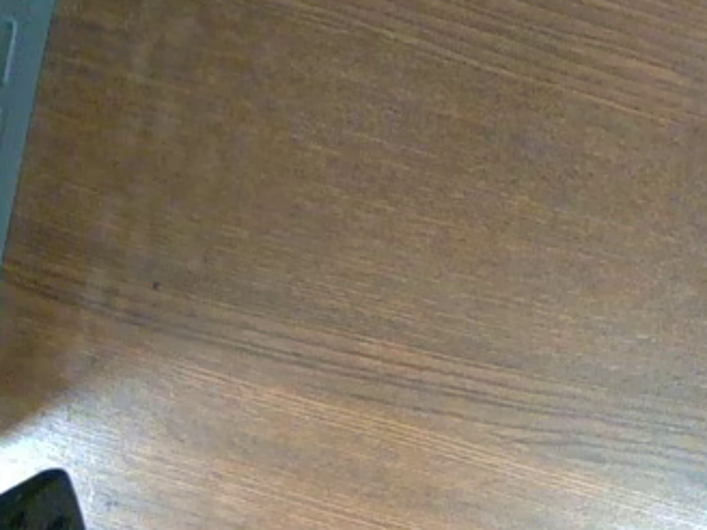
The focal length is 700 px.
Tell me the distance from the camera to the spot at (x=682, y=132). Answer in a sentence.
Along the camera's viewing axis, the spot at (x=682, y=132) is 31.6 centimetres out.
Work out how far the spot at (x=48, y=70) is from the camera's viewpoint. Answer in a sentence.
In this image, the depth of the spot at (x=48, y=70) is roughly 35.9 centimetres.
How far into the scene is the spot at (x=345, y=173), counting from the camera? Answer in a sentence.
The z-distance from the camera to the spot at (x=345, y=173) is 34.3 centimetres.
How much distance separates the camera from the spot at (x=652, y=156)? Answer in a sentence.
The distance between the lens and the spot at (x=652, y=156) is 32.0 centimetres.
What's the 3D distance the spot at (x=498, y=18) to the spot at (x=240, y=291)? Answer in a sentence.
The direct distance between the spot at (x=498, y=18) and the spot at (x=240, y=291) works out to 18.3 centimetres.
